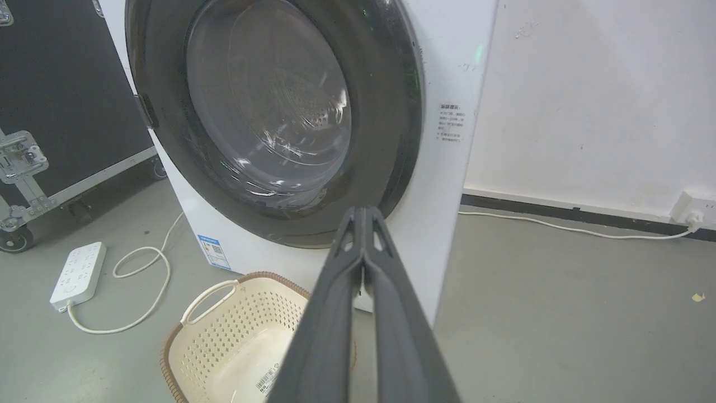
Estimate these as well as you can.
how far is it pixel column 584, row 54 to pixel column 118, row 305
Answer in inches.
54.2 inches
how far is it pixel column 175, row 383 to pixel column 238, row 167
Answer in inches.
14.3 inches
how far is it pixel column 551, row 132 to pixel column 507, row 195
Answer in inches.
9.2 inches
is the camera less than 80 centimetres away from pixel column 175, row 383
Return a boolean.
True
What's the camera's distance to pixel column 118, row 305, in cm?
69.7 centimetres
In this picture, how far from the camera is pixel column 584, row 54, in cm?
66.9 centimetres
